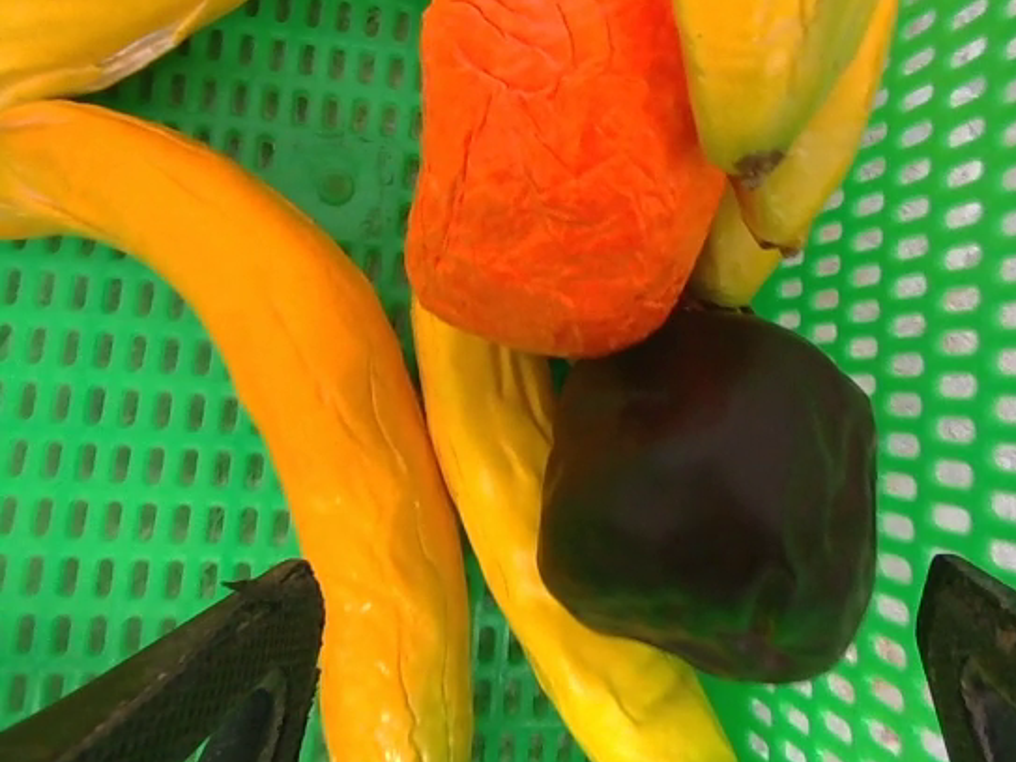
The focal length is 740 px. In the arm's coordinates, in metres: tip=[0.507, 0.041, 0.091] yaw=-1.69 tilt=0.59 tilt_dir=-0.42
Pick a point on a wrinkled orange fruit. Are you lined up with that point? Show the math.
Wrinkled orange fruit: at (552, 152)
Spot straight below the gripper: (603, 574)
Error right in the image: about -0.011 m
Error up in the image: about 0.055 m
Image right, in the arm's axes = (cos(yaw), sin(yaw)) = (cos(-1.69), sin(-1.69)) = (-0.119, -0.993)
Image up, in the arm's axes = (-sin(yaw), cos(yaw)) = (0.993, -0.119)
Move = error right * image right + error up * image up = -0.011 * (-0.119, -0.993) + 0.055 * (0.993, -0.119) = (0.056, 0.004) m
Goal = tip + move = (0.507, 0.041) + (0.056, 0.004) = (0.563, 0.045) m
Distance to move = sqrt(0.056^2 + 0.004^2) = 0.056 m
Lined up (within 0.02 m)? 0.056 >= 0.02, so no
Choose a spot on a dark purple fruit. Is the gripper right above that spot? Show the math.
Dark purple fruit: at (721, 489)
Spot straight below the gripper: (603, 574)
Error right in the image: about 0.017 m
Error up in the image: about 0.013 m
Image right, in the arm's axes = (cos(yaw), sin(yaw)) = (cos(-1.69), sin(-1.69)) = (-0.119, -0.993)
Image up, in the arm's axes = (-sin(yaw), cos(yaw)) = (0.993, -0.119)
Move = error right * image right + error up * image up = 0.017 * (-0.119, -0.993) + 0.013 * (0.993, -0.119) = (0.011, -0.018) m
Goal = tip + move = (0.507, 0.041) + (0.011, -0.018) = (0.518, 0.023) m
Distance to move = sqrt(0.011^2 + (-0.018)^2) = 0.021 m
Lined up (within 0.02 m)? 0.021 >= 0.02, so no
